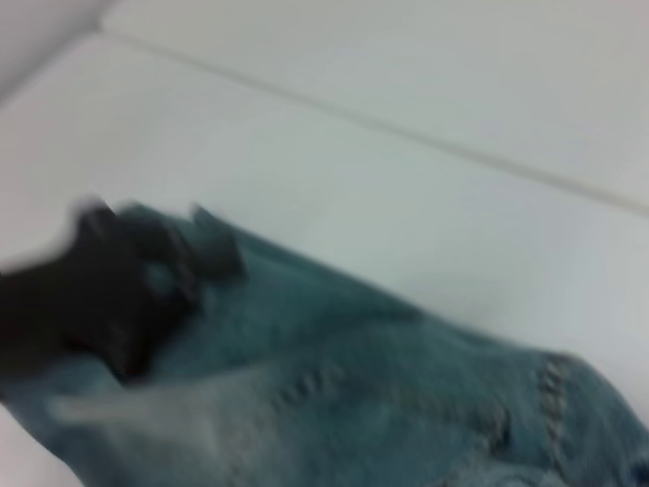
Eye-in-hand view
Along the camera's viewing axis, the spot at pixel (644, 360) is 35.5 cm out.
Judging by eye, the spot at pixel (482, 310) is 40.5 cm from the camera.
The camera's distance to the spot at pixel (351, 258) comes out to 46.4 cm.
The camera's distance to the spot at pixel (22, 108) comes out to 74.6 cm.
